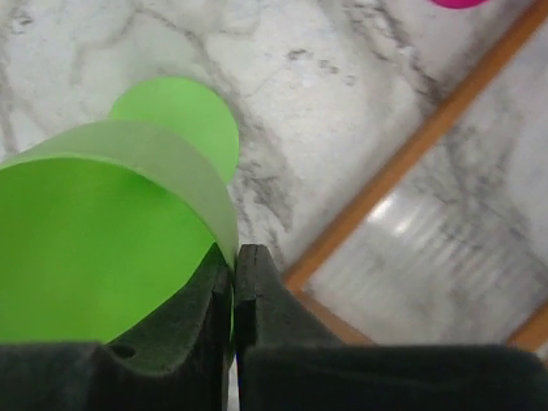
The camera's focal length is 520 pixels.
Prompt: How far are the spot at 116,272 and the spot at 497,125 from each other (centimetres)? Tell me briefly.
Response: Just about 25.5 cm.

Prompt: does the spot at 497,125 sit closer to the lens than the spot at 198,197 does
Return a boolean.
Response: False

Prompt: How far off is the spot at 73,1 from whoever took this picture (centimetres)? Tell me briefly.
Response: Roughly 26.5 cm from the viewpoint.

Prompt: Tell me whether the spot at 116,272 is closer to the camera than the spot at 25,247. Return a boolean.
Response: False

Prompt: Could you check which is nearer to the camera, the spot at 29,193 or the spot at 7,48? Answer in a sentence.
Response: The spot at 29,193 is the nearer one.

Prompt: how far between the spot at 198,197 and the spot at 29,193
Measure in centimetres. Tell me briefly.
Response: 5.9 cm or so.

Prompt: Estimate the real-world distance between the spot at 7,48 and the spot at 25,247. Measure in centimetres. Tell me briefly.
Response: Around 16.1 cm, point to point.

